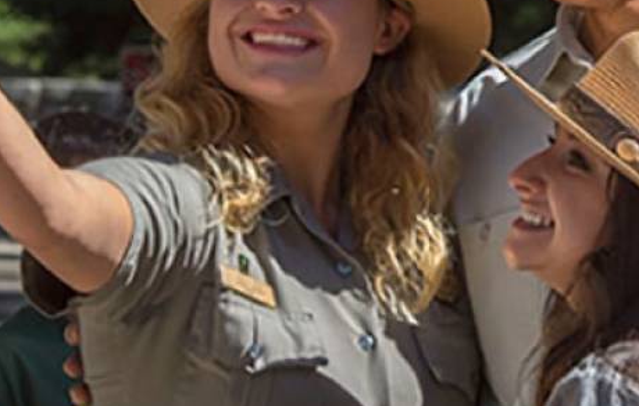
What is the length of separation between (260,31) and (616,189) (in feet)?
2.35

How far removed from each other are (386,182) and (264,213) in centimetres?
27

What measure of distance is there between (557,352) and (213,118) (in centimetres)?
74

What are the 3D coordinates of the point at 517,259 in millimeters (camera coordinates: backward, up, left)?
(-2945, -75, -264)

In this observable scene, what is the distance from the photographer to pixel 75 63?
2904cm

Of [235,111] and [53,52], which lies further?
[53,52]

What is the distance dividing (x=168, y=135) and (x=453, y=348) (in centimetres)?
56

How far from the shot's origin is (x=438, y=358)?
3421 millimetres

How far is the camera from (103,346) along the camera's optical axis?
3144 millimetres

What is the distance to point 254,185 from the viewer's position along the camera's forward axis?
3.26 m

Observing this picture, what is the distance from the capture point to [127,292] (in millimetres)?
3011

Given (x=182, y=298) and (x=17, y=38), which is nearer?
(x=182, y=298)

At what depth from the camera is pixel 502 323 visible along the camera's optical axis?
344 centimetres

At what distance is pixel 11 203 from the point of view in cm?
277

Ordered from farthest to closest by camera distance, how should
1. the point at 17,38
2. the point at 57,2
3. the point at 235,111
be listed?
the point at 17,38 > the point at 57,2 > the point at 235,111

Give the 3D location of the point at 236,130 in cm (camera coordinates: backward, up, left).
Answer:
(-336, 11, 13)

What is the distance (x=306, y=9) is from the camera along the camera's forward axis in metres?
3.35

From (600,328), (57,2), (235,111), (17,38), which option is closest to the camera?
(600,328)

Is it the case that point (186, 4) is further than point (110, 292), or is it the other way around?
point (186, 4)

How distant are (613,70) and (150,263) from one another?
683mm

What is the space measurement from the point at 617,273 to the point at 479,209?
0.70 meters

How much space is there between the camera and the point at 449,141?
12.0 ft

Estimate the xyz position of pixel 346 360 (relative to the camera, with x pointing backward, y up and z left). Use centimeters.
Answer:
(-329, -23, -4)
